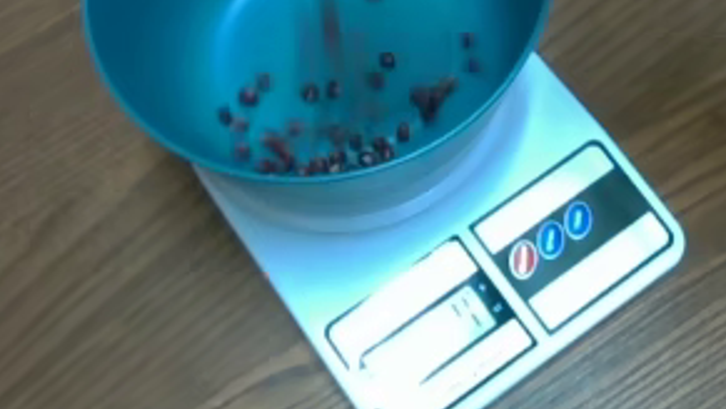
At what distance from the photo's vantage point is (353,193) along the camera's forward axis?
0.984ft

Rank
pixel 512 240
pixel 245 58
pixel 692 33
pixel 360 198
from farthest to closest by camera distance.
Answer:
pixel 692 33, pixel 245 58, pixel 512 240, pixel 360 198

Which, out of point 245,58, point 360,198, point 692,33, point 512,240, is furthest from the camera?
point 692,33

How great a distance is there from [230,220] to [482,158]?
0.358 feet

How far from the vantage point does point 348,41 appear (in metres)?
0.353

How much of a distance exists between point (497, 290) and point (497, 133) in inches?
2.62

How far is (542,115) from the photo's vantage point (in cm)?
34.7

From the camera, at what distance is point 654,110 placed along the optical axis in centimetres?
36.5

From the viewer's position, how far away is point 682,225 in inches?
13.55

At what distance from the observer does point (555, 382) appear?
327mm

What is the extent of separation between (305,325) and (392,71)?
0.113 metres

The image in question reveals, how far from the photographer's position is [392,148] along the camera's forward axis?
337mm

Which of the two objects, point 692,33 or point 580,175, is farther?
point 692,33

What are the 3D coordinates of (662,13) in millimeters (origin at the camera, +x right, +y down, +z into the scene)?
(144, -92, 383)

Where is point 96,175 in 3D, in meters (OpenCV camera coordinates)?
(-0.123, -0.013, 0.391)

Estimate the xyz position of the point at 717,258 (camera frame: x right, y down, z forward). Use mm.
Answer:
(153, 23, 337)

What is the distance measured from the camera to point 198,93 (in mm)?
341

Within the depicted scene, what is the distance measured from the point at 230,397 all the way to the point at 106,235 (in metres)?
0.097

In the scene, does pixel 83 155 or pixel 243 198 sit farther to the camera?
pixel 83 155

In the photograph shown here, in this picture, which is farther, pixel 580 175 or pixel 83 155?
pixel 83 155

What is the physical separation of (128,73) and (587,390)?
21.6cm

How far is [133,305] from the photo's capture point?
14.36 inches

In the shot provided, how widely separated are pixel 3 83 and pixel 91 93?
0.046 metres
